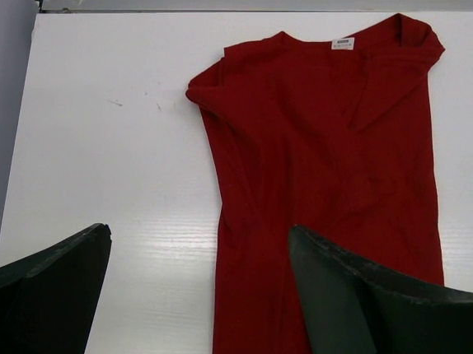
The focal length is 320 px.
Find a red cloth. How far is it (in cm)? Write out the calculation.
Position in the image: (318, 128)
Opposite edges: (222, 212), (436, 193)
Size in pixels = sqrt((436 - 222)^2 + (212 - 193)^2) = 215 px
Physical size ≈ 23.6 cm
Depth = focal length * physical size / size in pixels = 320 * 23.6 / 215 = 35.1 cm
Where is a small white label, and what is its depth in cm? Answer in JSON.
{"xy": [345, 44], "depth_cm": 38.4}
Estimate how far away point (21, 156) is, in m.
0.40
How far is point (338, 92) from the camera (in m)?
0.37
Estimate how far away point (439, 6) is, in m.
0.40
